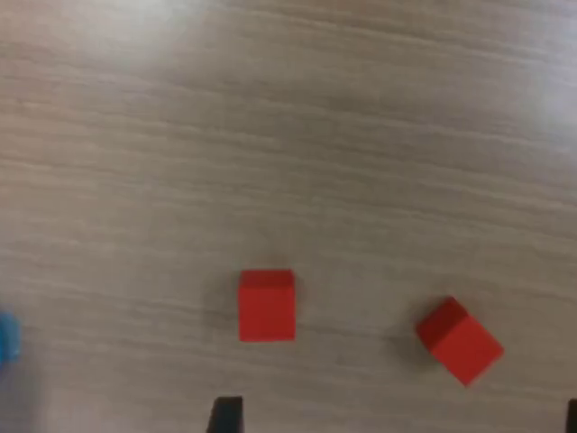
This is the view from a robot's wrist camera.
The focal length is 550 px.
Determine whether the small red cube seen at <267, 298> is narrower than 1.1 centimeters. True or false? false
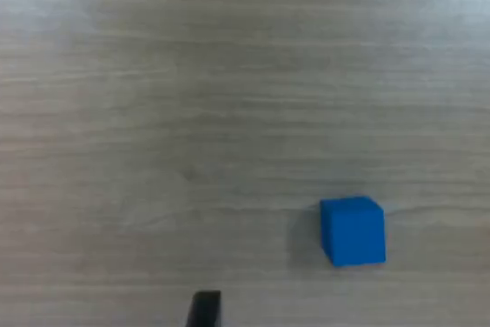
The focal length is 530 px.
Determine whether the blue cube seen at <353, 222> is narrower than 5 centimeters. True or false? true
